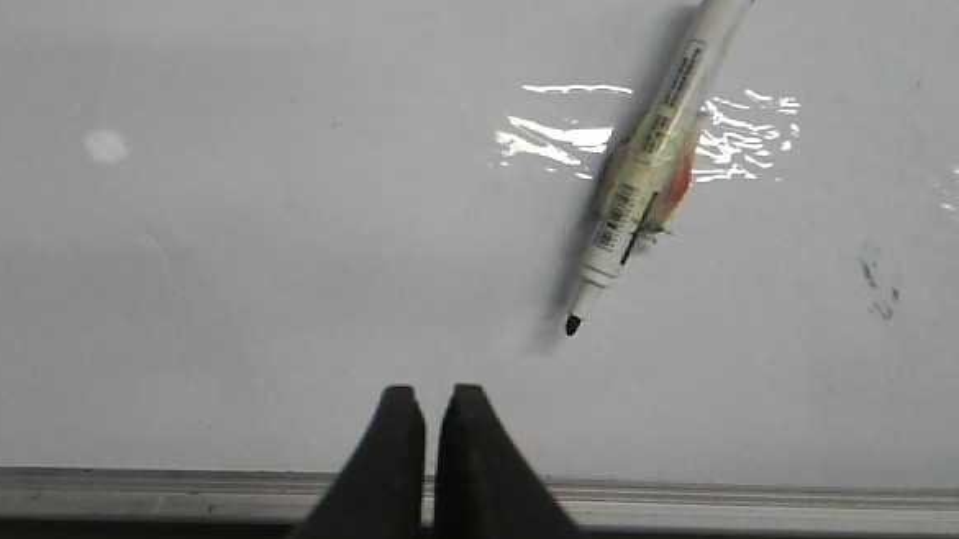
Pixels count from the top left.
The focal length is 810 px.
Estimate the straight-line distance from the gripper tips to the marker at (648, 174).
17.9 cm
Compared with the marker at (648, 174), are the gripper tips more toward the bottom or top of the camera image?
bottom
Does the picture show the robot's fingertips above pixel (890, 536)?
yes
